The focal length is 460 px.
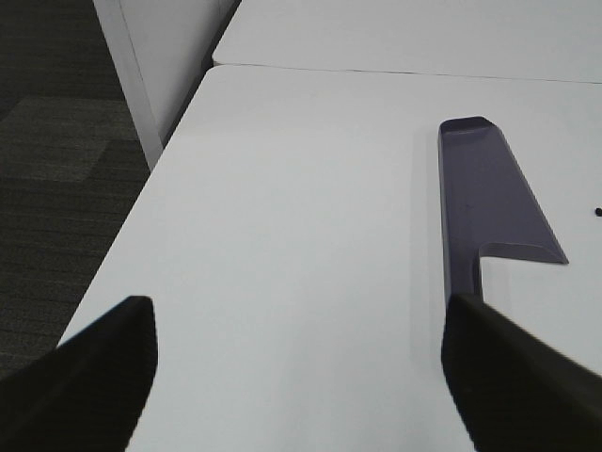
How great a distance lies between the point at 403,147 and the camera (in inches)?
22.35

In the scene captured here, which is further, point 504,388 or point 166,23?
point 166,23

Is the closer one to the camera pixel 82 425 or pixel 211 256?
pixel 82 425

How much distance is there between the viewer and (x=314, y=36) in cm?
75.9

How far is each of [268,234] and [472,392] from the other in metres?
0.380

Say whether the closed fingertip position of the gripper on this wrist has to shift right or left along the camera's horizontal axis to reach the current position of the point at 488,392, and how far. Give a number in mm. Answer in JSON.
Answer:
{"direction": "right", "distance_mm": 40}

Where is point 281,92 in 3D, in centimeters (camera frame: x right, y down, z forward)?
(-2.5, -15.8, 65.3)

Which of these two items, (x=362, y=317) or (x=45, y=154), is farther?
(x=45, y=154)

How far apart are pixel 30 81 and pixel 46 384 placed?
7.307ft

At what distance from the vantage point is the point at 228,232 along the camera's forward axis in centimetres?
48.3

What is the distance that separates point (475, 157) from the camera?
0.546 metres

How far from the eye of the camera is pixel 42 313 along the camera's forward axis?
121.1 centimetres

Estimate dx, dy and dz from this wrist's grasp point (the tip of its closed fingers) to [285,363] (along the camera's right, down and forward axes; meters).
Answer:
(-0.011, 0.099, 0.264)

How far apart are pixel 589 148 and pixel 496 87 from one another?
0.150 m

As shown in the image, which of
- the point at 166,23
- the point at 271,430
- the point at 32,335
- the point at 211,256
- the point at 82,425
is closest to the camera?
the point at 82,425

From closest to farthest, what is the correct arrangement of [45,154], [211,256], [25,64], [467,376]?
[467,376] → [211,256] → [45,154] → [25,64]

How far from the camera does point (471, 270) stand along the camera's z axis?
441 mm

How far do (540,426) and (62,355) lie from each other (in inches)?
3.37

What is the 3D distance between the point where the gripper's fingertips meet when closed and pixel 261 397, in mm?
275

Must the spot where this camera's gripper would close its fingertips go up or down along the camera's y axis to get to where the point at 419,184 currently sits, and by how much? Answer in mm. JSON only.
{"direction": "up", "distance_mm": 56}

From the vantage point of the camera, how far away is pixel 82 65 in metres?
2.025

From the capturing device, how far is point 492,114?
606mm

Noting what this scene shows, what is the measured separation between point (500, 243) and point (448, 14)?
49.3 cm

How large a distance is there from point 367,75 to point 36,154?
1.400 meters

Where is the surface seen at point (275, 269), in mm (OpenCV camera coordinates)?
(-23, 62, 449)

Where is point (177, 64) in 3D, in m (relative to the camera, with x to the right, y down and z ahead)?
(-0.168, -0.194, 0.641)

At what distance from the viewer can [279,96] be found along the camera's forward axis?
2.119ft
